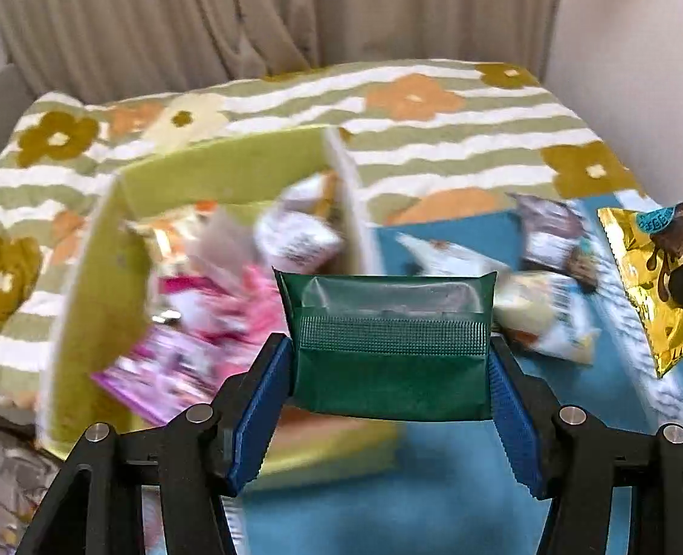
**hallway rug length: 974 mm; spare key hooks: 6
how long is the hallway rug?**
974 mm

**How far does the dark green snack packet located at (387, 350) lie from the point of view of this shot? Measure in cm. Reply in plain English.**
11.2 cm.

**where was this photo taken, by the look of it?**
it looks like a bed with a patterned cover, with curtains behind it.

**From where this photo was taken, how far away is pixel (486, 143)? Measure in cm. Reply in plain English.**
It's about 80.7 cm away.

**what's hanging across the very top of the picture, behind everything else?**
beige-brown curtains

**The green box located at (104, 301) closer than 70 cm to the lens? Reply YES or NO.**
YES

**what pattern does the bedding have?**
stripes with big flowers

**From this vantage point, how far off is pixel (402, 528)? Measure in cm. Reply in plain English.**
23.5 cm, roughly.

